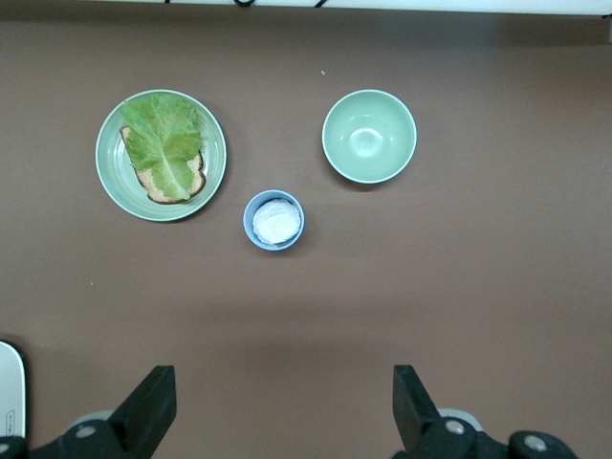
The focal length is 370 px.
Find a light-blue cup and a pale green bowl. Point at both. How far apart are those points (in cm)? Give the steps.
Light-blue cup: at (269, 195), depth ≈ 51.8 cm
Pale green bowl: at (368, 126), depth ≈ 57.0 cm
Gap in the image plane ≈ 18.5 cm
Depth gap = 57.0 − 51.8 = 5.2 cm
Total distance = √(gap in the image plane² + depth gap²) = √(18.5² + 5.2²) = 19.2 cm
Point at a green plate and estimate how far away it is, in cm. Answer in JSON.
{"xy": [118, 177], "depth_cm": 57.0}
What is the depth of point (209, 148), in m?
0.58
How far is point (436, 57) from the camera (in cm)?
58.4
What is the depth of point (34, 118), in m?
0.58
